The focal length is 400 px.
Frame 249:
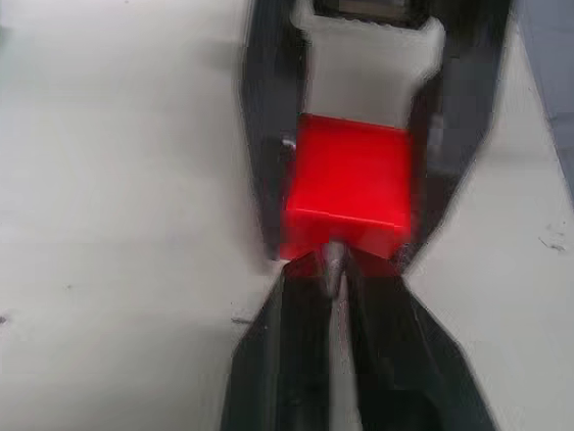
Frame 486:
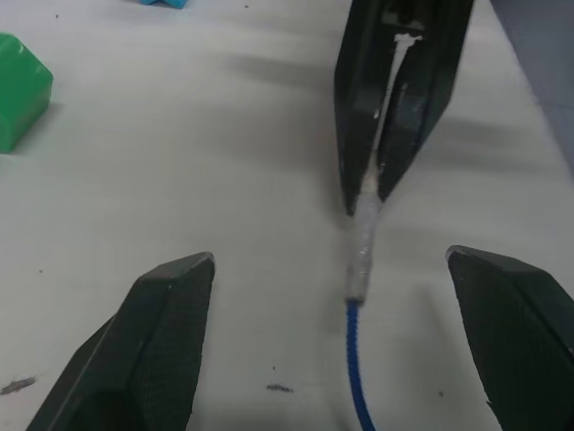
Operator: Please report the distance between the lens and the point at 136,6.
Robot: About 21.1 cm
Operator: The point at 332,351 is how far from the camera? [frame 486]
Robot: About 10.0 cm
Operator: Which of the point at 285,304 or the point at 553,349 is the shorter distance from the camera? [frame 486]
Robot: The point at 553,349
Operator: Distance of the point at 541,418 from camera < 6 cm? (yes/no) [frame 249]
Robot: No
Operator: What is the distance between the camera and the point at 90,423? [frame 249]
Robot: About 8.9 cm
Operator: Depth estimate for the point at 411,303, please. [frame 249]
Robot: About 7.3 cm
